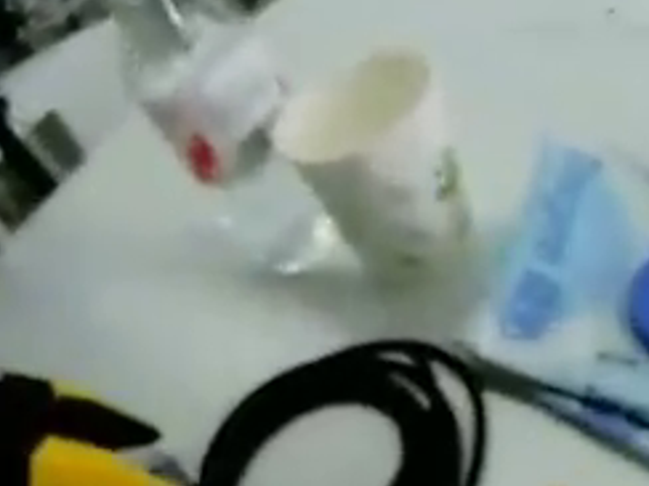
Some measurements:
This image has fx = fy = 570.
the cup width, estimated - 5 cm
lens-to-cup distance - 20 cm
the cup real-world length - 9 cm
